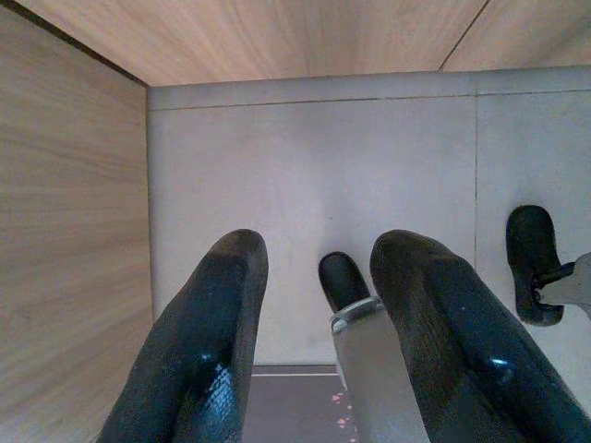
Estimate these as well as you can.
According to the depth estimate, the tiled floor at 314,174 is 26.1 inches from the camera.
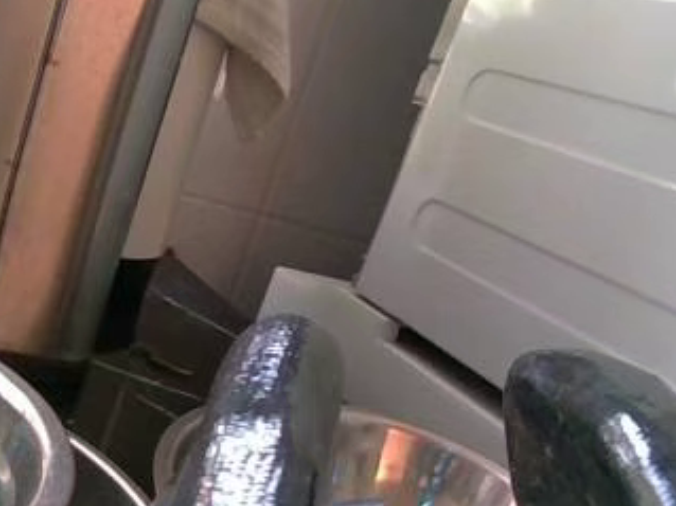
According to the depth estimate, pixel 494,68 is 20.5 inches from the camera.
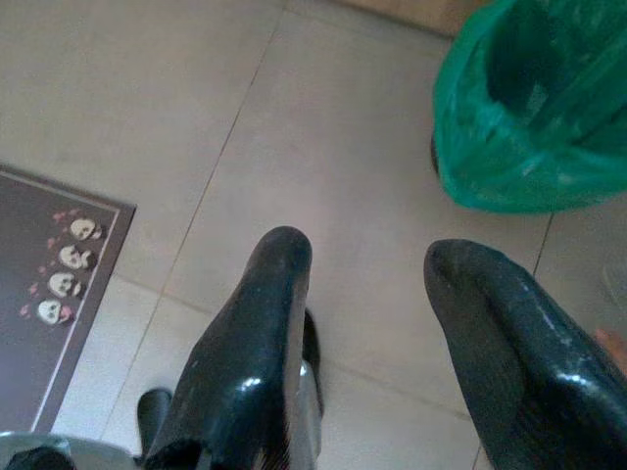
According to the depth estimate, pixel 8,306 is 27.1 inches from the camera.
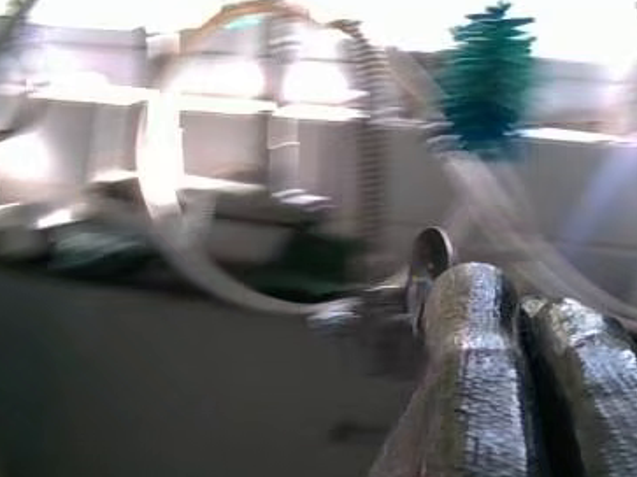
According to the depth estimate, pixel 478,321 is 3.0 inches from the camera.
